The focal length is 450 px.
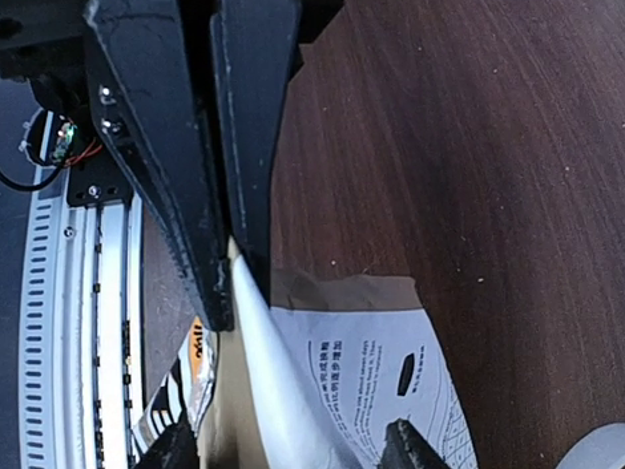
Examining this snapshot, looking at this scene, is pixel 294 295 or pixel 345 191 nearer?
pixel 294 295

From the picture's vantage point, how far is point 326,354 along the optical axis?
0.143 metres

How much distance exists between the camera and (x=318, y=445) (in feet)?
0.288

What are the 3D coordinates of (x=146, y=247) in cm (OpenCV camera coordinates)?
(-14.7, 1.3, 38.3)

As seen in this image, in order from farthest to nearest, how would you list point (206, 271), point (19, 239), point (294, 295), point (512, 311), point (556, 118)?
point (556, 118), point (19, 239), point (512, 311), point (294, 295), point (206, 271)

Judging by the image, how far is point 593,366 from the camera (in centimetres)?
33.3

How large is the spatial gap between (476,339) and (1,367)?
425 mm

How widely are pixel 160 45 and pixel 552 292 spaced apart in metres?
0.377

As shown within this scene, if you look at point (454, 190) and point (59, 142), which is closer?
point (454, 190)

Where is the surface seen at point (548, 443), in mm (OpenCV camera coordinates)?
(197, 175, 314)

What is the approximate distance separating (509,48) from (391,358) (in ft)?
1.418

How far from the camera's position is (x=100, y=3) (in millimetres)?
74

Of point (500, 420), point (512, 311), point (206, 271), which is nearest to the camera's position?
point (206, 271)

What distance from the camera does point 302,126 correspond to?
42.1 cm

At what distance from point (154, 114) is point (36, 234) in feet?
1.271

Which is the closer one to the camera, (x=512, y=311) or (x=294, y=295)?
(x=294, y=295)

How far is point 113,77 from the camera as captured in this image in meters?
0.081

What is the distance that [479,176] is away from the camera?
397 mm

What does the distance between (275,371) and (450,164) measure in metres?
0.352

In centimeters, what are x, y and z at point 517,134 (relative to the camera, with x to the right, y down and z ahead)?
(20.6, -9.6, 41.1)

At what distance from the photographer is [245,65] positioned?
0.298 ft

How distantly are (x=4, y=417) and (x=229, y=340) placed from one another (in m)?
0.373

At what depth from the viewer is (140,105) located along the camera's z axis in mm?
83
